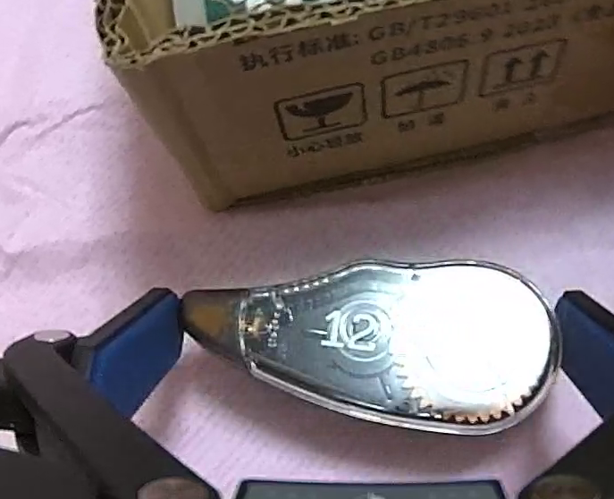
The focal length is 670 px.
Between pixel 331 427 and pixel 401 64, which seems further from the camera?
pixel 331 427

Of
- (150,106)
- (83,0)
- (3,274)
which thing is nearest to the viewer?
(150,106)

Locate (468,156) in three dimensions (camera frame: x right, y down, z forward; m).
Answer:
(0.046, -0.026, 0.183)

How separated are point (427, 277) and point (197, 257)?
0.070 meters

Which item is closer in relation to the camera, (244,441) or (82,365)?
(82,365)

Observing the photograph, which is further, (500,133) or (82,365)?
(500,133)

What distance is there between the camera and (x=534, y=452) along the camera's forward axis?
0.522ft

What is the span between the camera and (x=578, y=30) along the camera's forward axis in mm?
135

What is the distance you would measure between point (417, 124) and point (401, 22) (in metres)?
0.043

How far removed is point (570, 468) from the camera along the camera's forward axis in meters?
0.067

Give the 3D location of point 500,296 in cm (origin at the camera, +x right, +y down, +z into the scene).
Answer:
(4.1, 1.1, 13.8)

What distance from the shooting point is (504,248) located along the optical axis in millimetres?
177

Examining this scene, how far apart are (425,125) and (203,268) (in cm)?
7.2

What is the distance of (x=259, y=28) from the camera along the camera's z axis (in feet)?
0.385

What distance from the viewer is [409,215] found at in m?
0.183

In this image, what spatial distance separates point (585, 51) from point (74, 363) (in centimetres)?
13.0

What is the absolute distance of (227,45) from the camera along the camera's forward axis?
118 millimetres

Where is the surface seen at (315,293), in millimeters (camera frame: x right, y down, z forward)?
(2, 10, 144)

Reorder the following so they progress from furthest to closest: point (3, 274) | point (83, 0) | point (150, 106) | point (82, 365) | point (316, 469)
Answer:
1. point (83, 0)
2. point (3, 274)
3. point (316, 469)
4. point (150, 106)
5. point (82, 365)

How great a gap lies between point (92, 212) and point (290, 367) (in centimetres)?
8.7

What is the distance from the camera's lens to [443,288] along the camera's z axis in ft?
0.463

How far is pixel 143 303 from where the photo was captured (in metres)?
0.139

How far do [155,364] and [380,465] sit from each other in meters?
0.063
